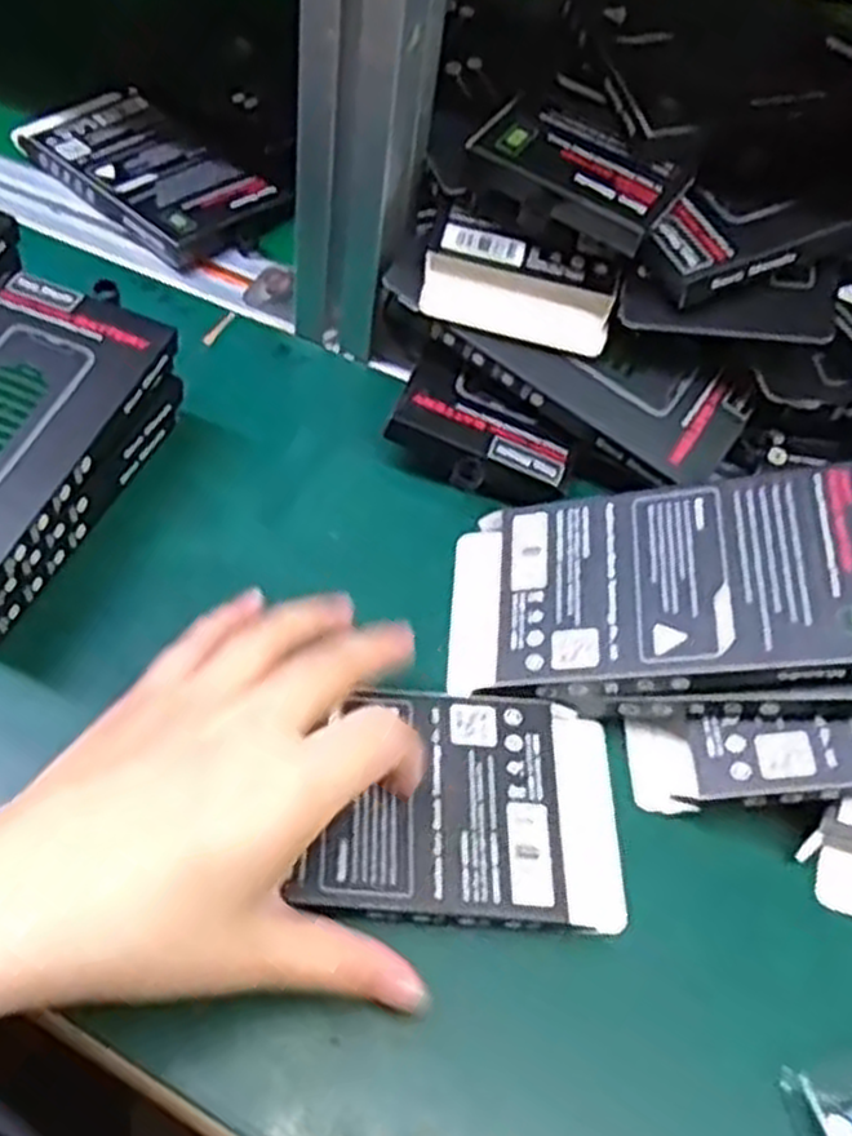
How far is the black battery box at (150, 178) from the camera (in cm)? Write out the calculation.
Endpoints: (10, 134), (290, 210)
True size ≈ 15.6 cm
Apparent size = sqrt((290 - 10)^2 + (210 - 134)^2) = 290 px
Focal length ≈ 1000 px
Depth = focal length * true size / apparent size = 1000 * 15.6 / 290 = 53.8 cm
